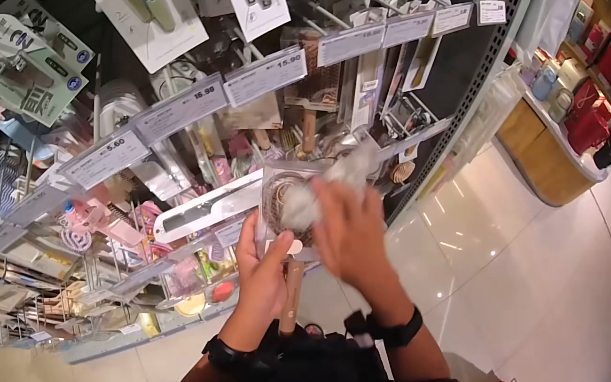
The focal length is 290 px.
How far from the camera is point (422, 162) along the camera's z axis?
0.889m

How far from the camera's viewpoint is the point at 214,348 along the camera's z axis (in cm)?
31.3

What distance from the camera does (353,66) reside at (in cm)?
44.9

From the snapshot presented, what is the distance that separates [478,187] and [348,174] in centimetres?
274.1

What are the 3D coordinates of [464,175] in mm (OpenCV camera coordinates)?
(1555, -159, 2519)

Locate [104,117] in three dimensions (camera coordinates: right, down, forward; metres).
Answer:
(-0.264, -0.103, 0.311)

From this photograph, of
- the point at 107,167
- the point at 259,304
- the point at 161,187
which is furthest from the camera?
the point at 161,187

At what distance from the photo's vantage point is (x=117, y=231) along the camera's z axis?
1.417ft

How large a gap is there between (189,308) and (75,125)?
107.5cm

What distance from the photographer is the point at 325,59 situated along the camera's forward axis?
29.8 centimetres

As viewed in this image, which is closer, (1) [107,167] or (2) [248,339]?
(1) [107,167]

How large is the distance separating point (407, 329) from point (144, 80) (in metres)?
0.529

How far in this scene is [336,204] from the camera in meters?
0.314

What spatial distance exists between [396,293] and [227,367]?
23.2 cm

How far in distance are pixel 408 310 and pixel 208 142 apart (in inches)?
17.64

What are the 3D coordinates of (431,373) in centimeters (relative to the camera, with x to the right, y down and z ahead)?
(18.5, 24.5, 31.5)

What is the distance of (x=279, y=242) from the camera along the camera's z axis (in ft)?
1.077

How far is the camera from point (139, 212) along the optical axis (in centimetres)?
61.3

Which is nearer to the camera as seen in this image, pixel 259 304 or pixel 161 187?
pixel 259 304

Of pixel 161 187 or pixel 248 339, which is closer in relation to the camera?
pixel 248 339

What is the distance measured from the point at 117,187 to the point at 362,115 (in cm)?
50.5

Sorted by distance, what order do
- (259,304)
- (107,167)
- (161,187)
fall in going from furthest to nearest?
(161,187) → (259,304) → (107,167)

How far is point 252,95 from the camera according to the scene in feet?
0.952
